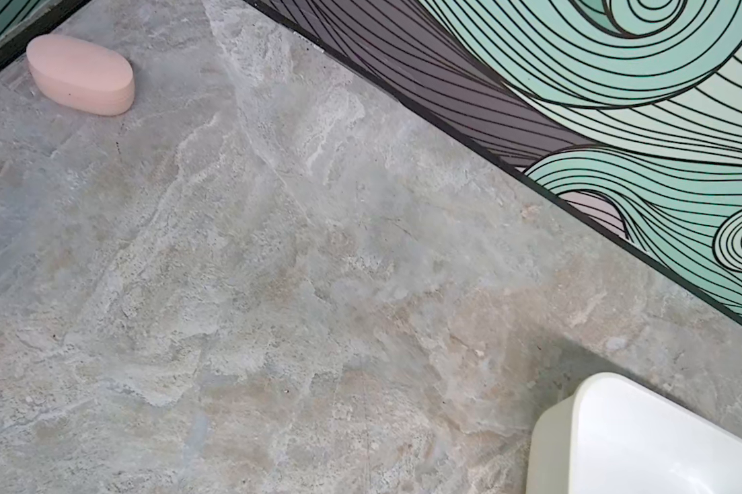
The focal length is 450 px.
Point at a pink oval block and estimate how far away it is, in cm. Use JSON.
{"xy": [83, 75], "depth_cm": 30.3}
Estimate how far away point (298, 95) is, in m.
0.409
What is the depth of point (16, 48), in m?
0.358
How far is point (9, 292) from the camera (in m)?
0.258
